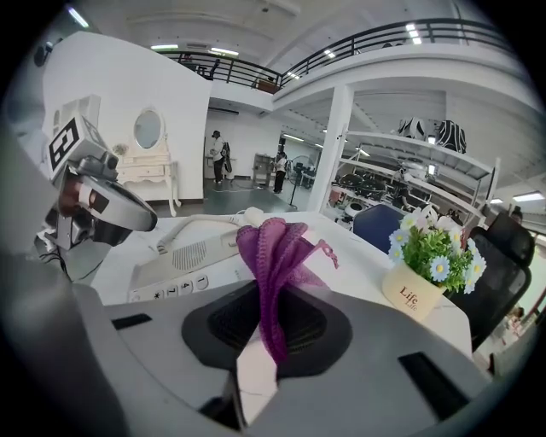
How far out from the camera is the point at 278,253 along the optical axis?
97 millimetres

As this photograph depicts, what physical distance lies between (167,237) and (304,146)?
5.910m

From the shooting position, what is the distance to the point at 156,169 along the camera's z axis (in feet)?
4.169

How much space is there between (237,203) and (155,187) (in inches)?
61.37

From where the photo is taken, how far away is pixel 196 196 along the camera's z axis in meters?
2.124

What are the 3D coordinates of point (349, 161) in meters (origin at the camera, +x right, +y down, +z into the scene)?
(1.098, -0.782, 1.592)

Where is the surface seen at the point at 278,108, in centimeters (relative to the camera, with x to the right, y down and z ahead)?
(17.4, -298.3, 294.5)

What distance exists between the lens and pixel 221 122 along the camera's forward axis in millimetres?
3543

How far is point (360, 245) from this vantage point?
36.3 cm

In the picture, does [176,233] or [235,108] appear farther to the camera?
[235,108]

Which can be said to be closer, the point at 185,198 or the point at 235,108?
the point at 185,198

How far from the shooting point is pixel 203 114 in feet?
5.064

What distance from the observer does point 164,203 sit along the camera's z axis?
1832 mm

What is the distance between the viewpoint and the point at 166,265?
0.141 metres

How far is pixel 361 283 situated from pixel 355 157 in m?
2.449

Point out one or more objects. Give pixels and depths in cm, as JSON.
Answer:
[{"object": "desk phone", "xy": [184, 255], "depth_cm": 15.7}, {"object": "purple cloth", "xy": [277, 248], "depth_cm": 9.9}]

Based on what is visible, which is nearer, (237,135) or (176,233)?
(176,233)
